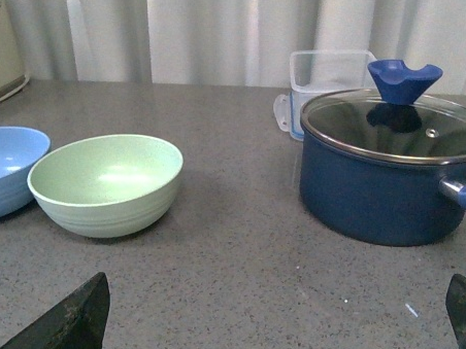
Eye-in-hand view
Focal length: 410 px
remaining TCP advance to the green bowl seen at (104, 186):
0.297 m
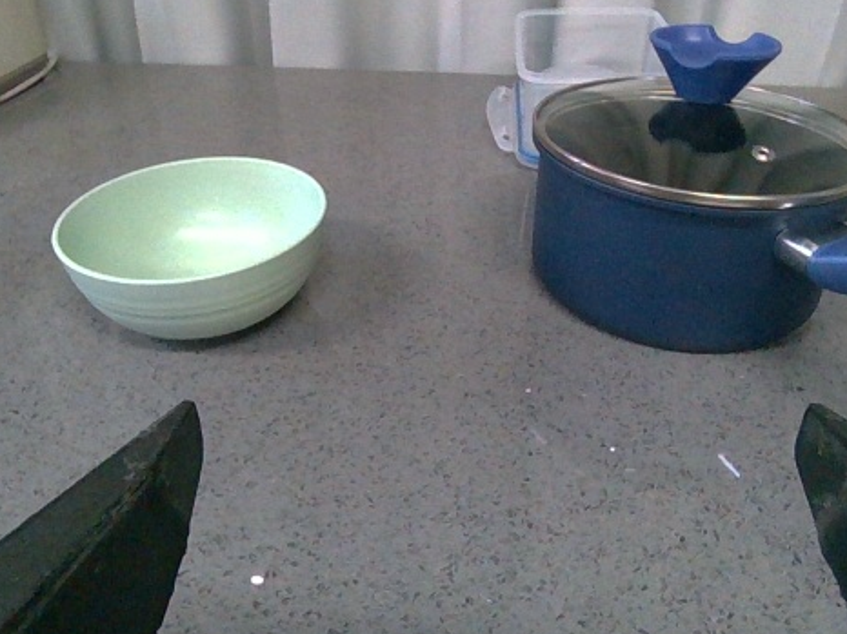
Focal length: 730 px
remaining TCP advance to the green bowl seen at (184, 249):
0.297 m
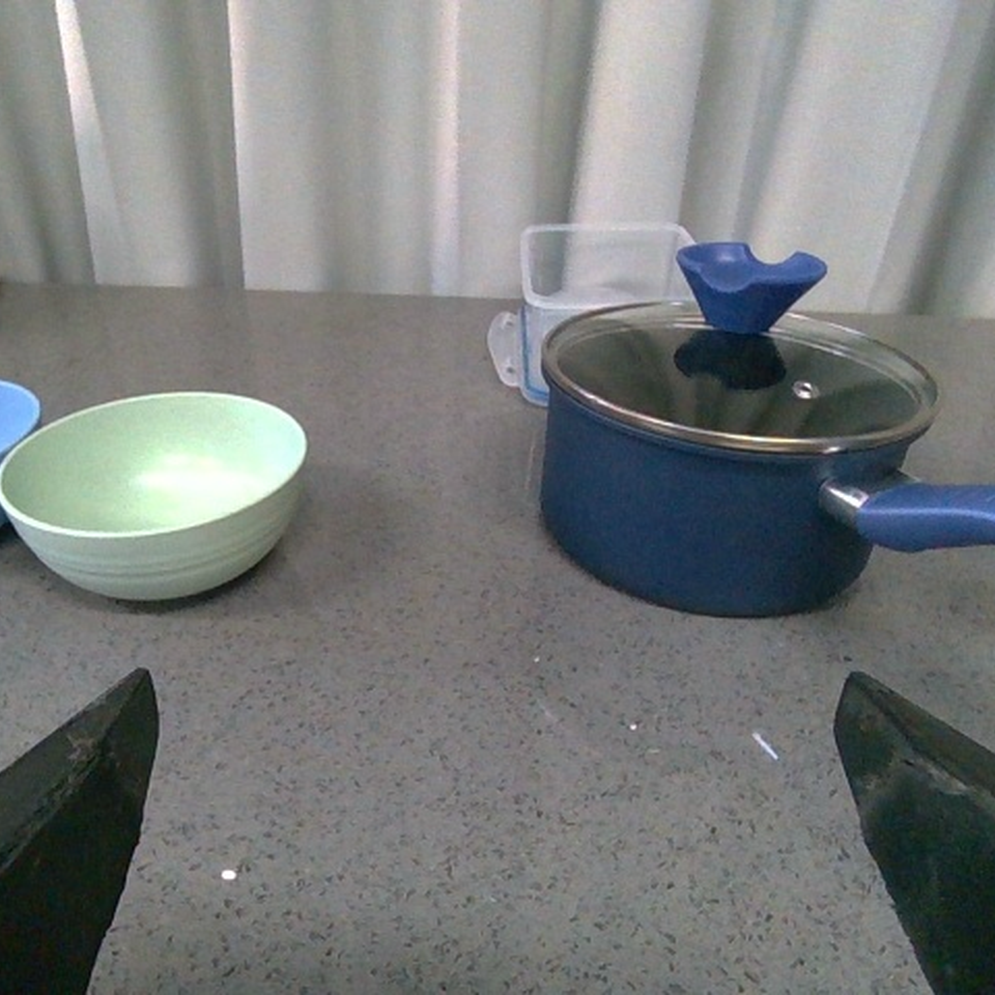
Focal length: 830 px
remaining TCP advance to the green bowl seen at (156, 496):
0.299 m
